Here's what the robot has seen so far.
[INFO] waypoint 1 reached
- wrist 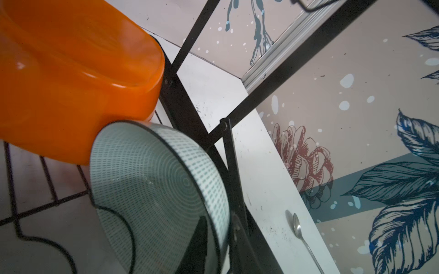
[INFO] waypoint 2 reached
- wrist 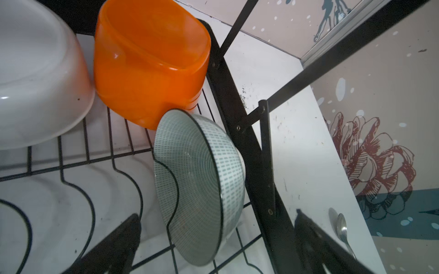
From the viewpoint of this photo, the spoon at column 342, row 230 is 27.5 centimeters away.
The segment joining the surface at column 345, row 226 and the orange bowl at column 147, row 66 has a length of 38.7 centimeters.
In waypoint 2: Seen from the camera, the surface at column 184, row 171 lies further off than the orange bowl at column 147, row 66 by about 4.4 centimeters.
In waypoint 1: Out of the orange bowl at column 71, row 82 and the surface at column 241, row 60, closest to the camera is the orange bowl at column 71, row 82.
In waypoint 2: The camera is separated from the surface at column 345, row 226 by 28.0 centimeters.
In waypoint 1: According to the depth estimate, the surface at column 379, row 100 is 36.7 centimeters from the camera.
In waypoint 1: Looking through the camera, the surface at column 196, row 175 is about 6.9 centimeters away.
